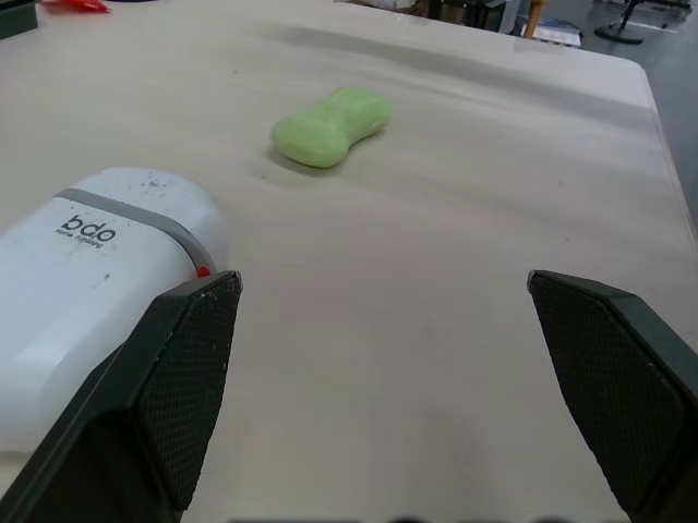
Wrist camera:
The depth of the spot at pixel 351,99 minus the depth of the spot at pixel 25,416 comes out to 18 cm.
The depth of the spot at pixel 565,172 minus the depth of the spot at pixel 80,253 comes out to 17 cm.
The depth of the spot at pixel 157,218 minus the depth of the spot at pixel 604,450 comes out to 8 cm.
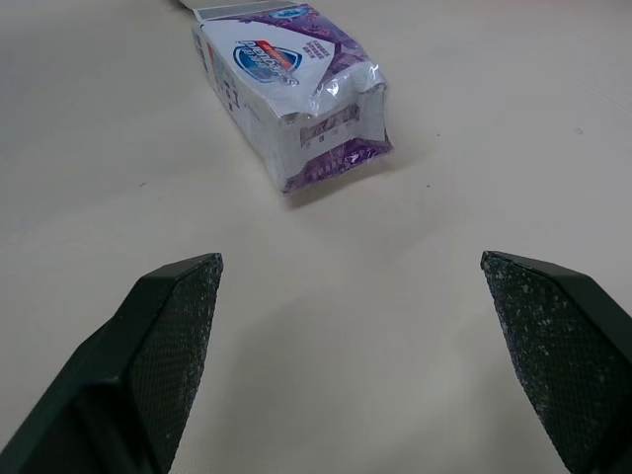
The depth of the spot at pixel 268,199 minus the depth of the spot at pixel 358,398 comes out to 5 cm.
The depth of the spot at pixel 414,398 minus the depth of the spot at pixel 159,451 comes out to 4 cm.
